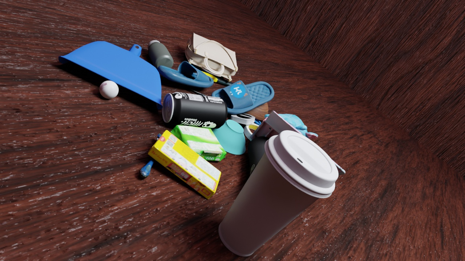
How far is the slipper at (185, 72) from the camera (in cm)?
100.1
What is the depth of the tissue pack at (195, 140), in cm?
77.6
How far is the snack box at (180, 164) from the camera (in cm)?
67.7
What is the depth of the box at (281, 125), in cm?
87.6
